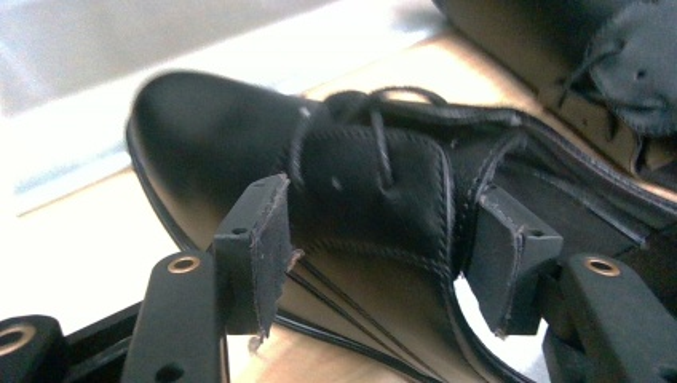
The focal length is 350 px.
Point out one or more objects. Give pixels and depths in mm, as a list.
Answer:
- shoe (376, 171): 97 mm

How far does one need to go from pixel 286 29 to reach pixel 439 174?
0.779 feet

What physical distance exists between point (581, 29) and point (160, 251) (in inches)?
11.77

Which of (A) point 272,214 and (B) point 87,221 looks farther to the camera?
(B) point 87,221

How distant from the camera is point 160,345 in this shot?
0.051m

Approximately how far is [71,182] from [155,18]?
16.1 centimetres

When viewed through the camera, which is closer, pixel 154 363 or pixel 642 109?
pixel 154 363

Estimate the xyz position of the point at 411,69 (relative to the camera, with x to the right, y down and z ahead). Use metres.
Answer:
(0.057, -0.097, 0.273)

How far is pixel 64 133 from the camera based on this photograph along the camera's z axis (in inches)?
8.96

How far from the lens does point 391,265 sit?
0.318ft

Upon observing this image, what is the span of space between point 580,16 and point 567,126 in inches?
2.95

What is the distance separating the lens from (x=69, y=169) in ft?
0.700

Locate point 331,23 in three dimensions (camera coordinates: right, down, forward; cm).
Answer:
(-0.6, -13.8, 28.2)

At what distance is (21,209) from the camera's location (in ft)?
0.658

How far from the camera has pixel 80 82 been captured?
0.251 metres

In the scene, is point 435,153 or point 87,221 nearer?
point 435,153

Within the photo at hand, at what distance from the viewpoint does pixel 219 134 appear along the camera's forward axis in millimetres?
130

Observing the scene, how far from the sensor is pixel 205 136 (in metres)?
0.134
